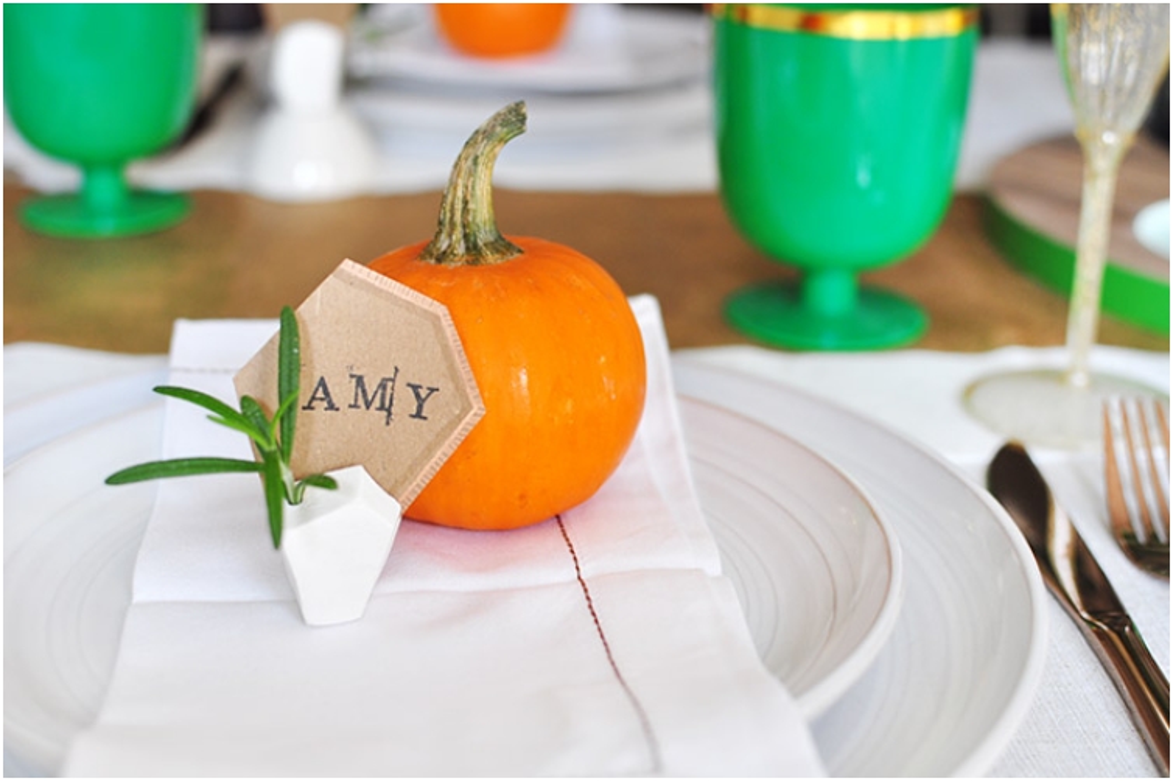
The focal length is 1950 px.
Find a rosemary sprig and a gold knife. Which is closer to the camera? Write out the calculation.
Rosemary sprig: at (255, 431), depth ≈ 42.2 cm
Gold knife: at (1083, 591), depth ≈ 46.4 cm
Compare the depths: 42.2 < 46.4
Closer to the camera: rosemary sprig
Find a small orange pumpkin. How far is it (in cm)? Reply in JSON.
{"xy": [523, 355], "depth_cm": 44.3}
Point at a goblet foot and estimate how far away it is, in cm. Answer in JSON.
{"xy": [1047, 406], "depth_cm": 60.0}
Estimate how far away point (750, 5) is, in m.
0.630
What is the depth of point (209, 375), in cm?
51.4
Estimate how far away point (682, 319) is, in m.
0.684
